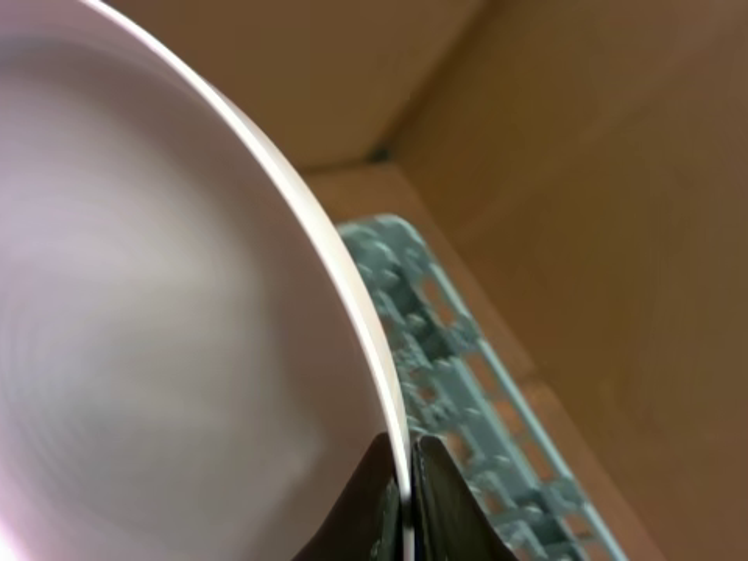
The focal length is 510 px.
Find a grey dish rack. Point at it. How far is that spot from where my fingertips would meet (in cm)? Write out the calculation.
Where the fingertips would meet: at (404, 464), depth ≈ 9.5 cm
Grey dish rack: at (543, 515), depth ≈ 49.2 cm
Forward = object depth − fingertip depth = 49.2 − 9.5 = 39.7 cm
Right of the fingertips ≈ 13.5 cm
Down from the fingertips ≈ 19.7 cm
Total distance = √(forward² + right² + down²) = √(39.7² + 13.5² + 19.7²) = 46.3 cm
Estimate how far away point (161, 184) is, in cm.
12.0
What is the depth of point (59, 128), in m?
0.12
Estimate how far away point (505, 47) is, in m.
0.62
